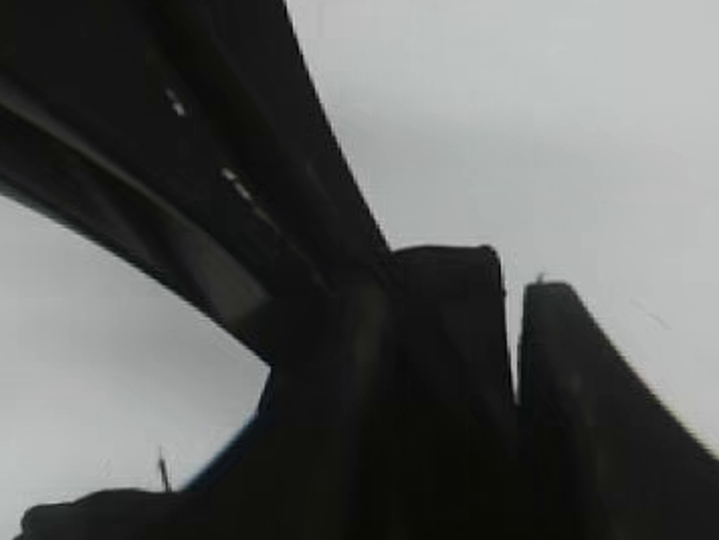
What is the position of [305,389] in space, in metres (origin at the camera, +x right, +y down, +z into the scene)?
(-0.005, 0.011, 0.095)

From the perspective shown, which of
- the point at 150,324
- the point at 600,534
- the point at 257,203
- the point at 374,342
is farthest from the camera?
the point at 150,324

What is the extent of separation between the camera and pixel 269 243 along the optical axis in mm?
131

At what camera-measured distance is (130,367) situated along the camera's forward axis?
0.331 meters

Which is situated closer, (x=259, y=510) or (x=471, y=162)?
(x=259, y=510)

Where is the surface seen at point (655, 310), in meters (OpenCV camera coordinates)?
(0.112, 0.016, 0.371)

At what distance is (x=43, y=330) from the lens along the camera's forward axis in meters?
0.331

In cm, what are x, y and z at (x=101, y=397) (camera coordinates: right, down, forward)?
(-7.9, 3.9, 32.7)

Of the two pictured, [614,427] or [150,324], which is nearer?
[614,427]

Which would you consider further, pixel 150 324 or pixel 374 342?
pixel 150 324

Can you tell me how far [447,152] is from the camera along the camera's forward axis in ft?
1.233

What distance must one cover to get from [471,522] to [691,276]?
284 millimetres

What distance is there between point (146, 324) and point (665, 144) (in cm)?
21.4

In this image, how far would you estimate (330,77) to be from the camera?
377mm

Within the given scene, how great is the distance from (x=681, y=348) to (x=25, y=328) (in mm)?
228

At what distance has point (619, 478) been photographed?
79mm

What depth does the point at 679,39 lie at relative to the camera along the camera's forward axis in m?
0.413

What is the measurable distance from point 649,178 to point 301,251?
288mm

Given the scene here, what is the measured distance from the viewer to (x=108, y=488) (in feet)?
1.048

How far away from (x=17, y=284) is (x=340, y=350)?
0.255 metres

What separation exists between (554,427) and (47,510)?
0.248 metres

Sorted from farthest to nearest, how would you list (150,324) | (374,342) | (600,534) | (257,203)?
(150,324) → (257,203) → (374,342) → (600,534)

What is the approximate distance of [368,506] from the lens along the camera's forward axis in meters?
0.095
